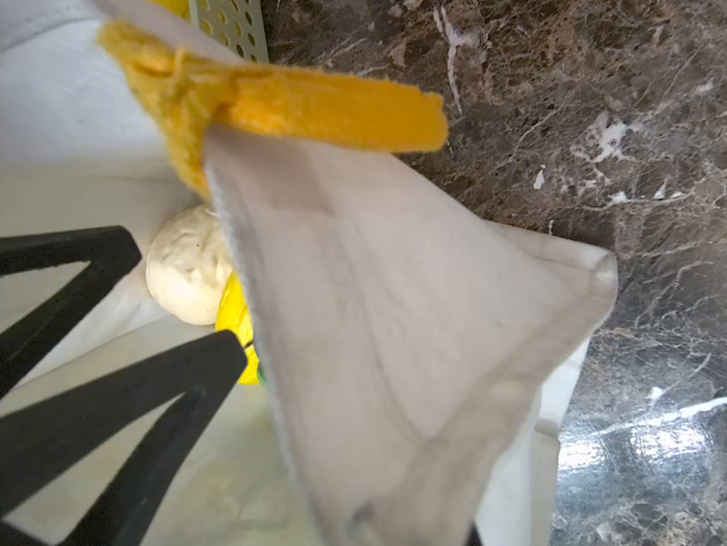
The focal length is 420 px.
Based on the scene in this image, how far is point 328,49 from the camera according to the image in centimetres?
31.4

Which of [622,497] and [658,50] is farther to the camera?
[622,497]

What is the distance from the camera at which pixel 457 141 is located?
10.90 inches

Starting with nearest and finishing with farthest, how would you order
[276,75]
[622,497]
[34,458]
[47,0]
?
[276,75]
[34,458]
[47,0]
[622,497]

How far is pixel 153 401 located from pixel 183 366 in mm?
10

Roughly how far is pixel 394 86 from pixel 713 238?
0.789 feet

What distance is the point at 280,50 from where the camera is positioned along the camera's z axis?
330mm

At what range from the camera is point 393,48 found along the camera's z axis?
0.29 m

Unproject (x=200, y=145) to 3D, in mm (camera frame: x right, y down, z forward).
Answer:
(-27, -20, 75)

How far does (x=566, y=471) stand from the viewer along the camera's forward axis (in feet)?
0.85

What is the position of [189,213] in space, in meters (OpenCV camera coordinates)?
(-0.111, -0.037, 0.294)

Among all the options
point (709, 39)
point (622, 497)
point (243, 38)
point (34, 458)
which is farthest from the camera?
point (243, 38)

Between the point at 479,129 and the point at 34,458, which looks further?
the point at 479,129

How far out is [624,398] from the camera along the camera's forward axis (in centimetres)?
24.1

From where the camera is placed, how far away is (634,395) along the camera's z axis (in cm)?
23.9

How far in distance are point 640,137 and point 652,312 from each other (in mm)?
99

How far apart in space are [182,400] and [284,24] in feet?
0.95

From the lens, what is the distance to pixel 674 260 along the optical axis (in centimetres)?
22.5

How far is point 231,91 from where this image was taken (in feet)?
0.24

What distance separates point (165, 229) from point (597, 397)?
0.954 feet

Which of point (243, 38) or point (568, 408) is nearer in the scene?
point (568, 408)

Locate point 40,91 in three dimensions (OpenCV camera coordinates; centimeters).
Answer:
(-10.5, -5.6, 15.3)

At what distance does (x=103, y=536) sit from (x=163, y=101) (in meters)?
0.10
